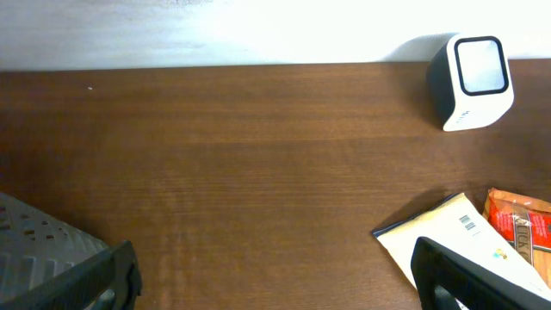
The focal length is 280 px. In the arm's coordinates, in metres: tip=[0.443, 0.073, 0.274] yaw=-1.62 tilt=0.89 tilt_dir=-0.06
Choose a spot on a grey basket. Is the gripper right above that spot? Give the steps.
Grey basket: pixel (45, 245)
Going straight down, the gripper lands at: (272, 277)
Error right in the image: about -0.179 m
Error up in the image: about 0.016 m
Image right, in the arm's axes = (cos(yaw), sin(yaw)) = (cos(-1.62), sin(-1.62)) = (-0.049, -0.999)
Image up, in the arm's axes = (-sin(yaw), cos(yaw)) = (0.999, -0.049)
Move = error right * image right + error up * image up = -0.179 * (-0.049, -0.999) + 0.016 * (0.999, -0.049) = (0.025, 0.178) m
New position = tip + move = (0.443, 0.073) + (0.025, 0.178) = (0.468, 0.251) m
Length of the move = sqrt(0.025^2 + 0.178^2) = 0.180 m
Lined up (within 0.02 m)? 0.180 >= 0.02, so no
